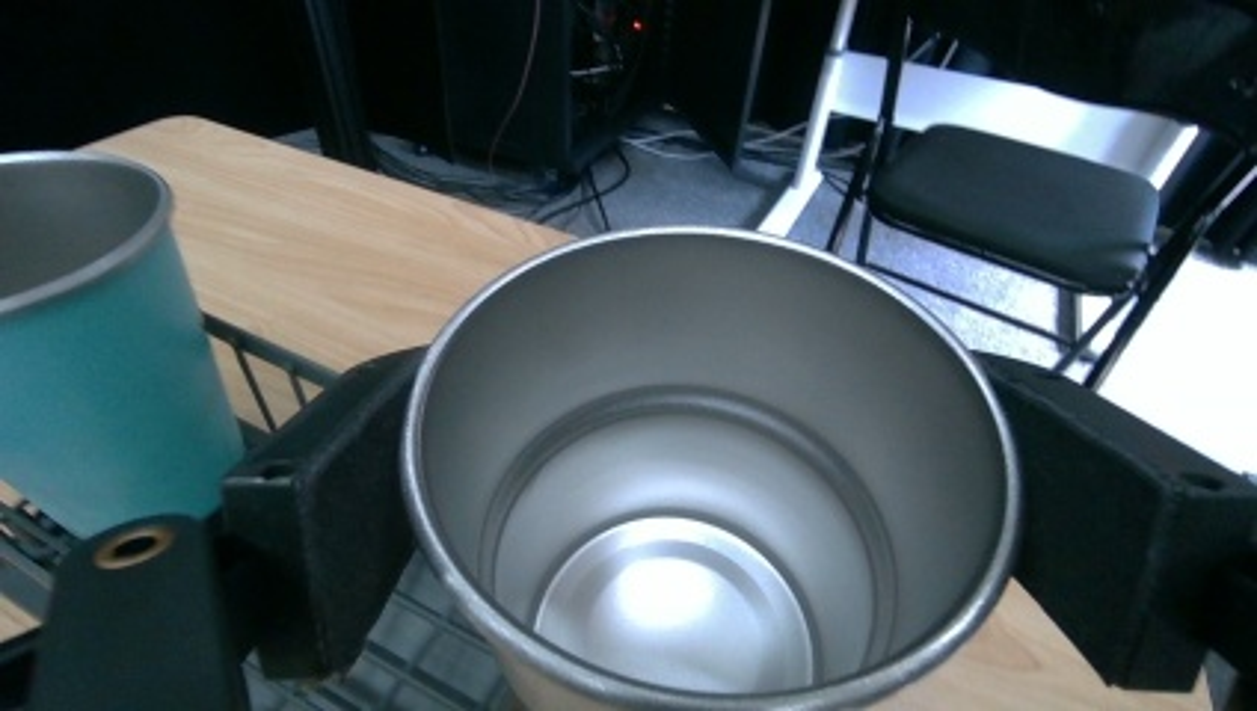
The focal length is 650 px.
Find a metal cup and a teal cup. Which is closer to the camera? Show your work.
Metal cup: at (712, 496), depth ≈ 13.0 cm
Teal cup: at (120, 431), depth ≈ 18.6 cm
Comparison: 13.0 < 18.6
Answer: metal cup
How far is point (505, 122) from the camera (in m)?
1.546
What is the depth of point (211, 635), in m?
0.048
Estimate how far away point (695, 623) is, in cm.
12.1
